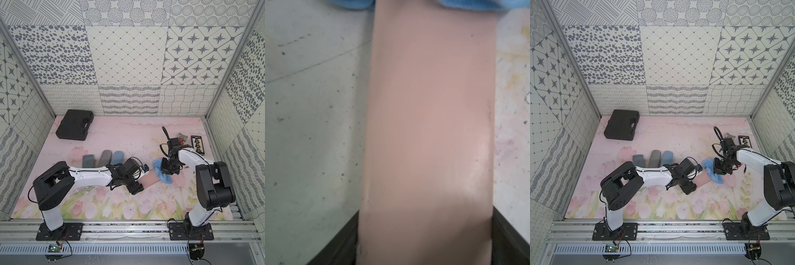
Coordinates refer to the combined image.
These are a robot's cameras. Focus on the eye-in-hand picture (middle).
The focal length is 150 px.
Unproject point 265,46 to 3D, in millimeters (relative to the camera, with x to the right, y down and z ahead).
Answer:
(-83, -52, 114)

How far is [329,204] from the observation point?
4.21 inches

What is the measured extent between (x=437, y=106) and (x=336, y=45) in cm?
8.1

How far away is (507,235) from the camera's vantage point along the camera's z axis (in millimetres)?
66

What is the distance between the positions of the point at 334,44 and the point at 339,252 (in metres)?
0.115

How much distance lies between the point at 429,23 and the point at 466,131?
0.065m

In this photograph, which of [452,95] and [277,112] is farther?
[277,112]

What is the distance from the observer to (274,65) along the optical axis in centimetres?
11.3

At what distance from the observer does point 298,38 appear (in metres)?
0.113

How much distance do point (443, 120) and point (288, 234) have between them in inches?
4.57

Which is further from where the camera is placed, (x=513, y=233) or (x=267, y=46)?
(x=267, y=46)

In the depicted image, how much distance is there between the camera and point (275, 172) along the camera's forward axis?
110 mm

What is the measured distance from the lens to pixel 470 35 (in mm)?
85

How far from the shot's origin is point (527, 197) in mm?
97

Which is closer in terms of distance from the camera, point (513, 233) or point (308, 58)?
point (513, 233)

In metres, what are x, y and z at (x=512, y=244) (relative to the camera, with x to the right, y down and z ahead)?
(0.055, 0.050, 0.062)

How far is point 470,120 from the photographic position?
0.080m
